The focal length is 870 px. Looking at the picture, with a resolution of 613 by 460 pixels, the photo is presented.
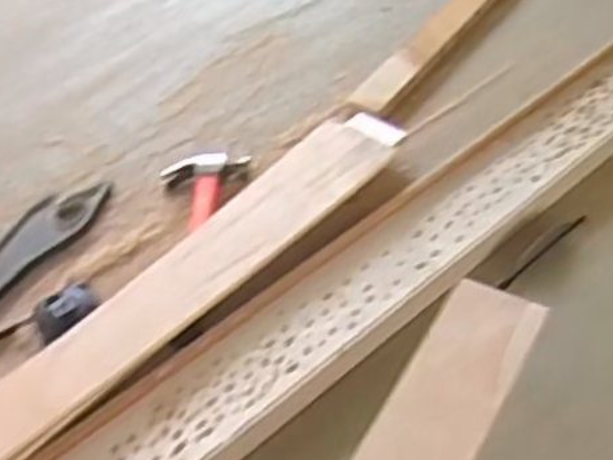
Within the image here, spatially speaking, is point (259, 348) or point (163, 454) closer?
point (163, 454)

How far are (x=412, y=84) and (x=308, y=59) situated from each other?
15.7 centimetres

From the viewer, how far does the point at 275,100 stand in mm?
1109

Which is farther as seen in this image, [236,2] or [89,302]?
[236,2]

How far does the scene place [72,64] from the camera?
1.229 meters

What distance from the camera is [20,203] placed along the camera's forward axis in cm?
102.9

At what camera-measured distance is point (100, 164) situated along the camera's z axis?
1060 mm

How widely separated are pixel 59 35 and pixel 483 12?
1.970ft

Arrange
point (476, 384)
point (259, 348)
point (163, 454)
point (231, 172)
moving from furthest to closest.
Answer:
point (231, 172) → point (259, 348) → point (163, 454) → point (476, 384)

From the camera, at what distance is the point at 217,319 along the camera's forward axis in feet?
2.742

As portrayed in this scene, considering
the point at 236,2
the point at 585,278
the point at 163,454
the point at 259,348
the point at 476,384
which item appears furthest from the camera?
the point at 236,2

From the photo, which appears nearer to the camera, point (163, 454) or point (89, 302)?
point (163, 454)

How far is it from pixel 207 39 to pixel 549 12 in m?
0.467

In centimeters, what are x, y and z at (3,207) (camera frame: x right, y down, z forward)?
(-34.8, -2.4, 102.3)

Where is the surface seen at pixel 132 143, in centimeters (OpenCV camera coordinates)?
(-21.0, -10.3, 107.9)

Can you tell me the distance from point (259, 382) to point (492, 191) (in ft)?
1.123

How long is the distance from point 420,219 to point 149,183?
12.45 inches

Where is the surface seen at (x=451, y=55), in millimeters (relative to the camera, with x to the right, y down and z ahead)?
(185, -221, 1123)

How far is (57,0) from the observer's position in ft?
4.466

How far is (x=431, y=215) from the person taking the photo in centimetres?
91.9

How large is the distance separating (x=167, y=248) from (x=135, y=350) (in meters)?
0.144

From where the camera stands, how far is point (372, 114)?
3.439 ft

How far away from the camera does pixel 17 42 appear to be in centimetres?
128.6
